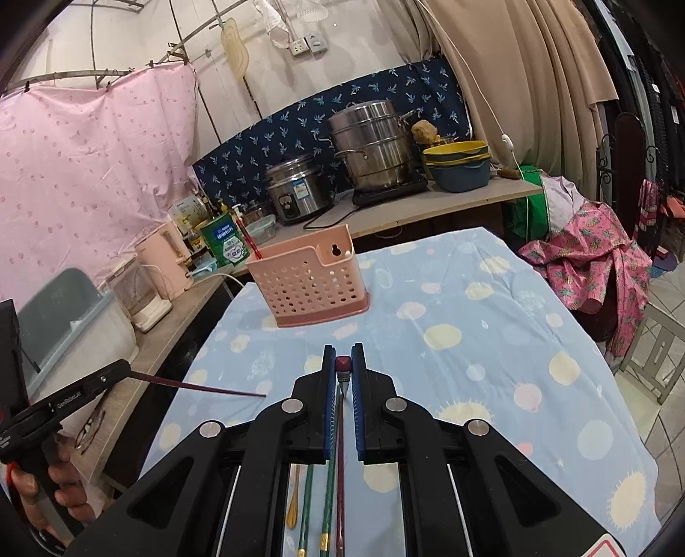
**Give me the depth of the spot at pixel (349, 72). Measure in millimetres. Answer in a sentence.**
The z-distance from the camera to the spot at pixel (349, 72) is 1007 millimetres.

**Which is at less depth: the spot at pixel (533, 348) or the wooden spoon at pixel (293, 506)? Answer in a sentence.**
Of the spot at pixel (533, 348) and the wooden spoon at pixel (293, 506), the lower depth value goes to the wooden spoon at pixel (293, 506).

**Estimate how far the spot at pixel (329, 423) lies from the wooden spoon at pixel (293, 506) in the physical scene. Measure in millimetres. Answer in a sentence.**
The distance from the wooden spoon at pixel (293, 506) to the spot at pixel (329, 423) is 240 millimetres.

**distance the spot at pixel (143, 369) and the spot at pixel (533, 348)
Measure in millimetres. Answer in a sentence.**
Measured in 3D, the distance from the spot at pixel (143, 369) to the spot at pixel (533, 348) is 729 millimetres.

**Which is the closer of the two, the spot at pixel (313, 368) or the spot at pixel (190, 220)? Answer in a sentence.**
From the camera's viewpoint, the closer of the spot at pixel (313, 368) and the spot at pixel (190, 220) is the spot at pixel (313, 368).

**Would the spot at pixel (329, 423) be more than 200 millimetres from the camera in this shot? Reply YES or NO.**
NO

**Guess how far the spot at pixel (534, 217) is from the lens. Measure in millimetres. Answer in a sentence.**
The spot at pixel (534, 217) has a depth from the camera of 733 millimetres.

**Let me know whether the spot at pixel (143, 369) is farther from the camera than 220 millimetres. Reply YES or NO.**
YES

